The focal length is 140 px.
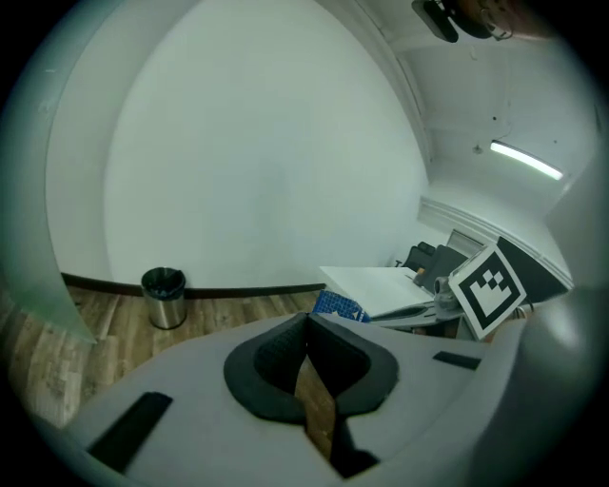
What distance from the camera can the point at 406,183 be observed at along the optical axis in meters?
1.907

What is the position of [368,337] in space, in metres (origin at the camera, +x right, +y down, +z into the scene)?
(0.034, 0.052, 0.067)

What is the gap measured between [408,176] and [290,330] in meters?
2.687

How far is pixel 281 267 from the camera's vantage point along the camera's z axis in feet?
3.968

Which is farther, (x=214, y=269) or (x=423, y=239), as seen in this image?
(x=423, y=239)

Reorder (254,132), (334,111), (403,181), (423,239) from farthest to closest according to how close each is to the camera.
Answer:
(423,239), (403,181), (334,111), (254,132)

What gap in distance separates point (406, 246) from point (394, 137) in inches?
106.66

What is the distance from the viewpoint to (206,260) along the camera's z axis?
2.676 ft

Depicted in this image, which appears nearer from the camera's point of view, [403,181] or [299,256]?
[299,256]

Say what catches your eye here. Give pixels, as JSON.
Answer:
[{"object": "steel trash can", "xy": [163, 297]}, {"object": "thin brown strip", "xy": [313, 400]}]

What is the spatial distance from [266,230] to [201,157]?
59.9cm

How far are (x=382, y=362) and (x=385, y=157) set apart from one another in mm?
1897

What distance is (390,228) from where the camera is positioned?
212.1 cm

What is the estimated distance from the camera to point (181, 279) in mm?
652

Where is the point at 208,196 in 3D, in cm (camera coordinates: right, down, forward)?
(-53.2, -25.5, 68.1)

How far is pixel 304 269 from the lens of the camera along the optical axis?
1.390m

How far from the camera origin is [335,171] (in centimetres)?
108.7

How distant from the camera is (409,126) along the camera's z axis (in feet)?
4.709
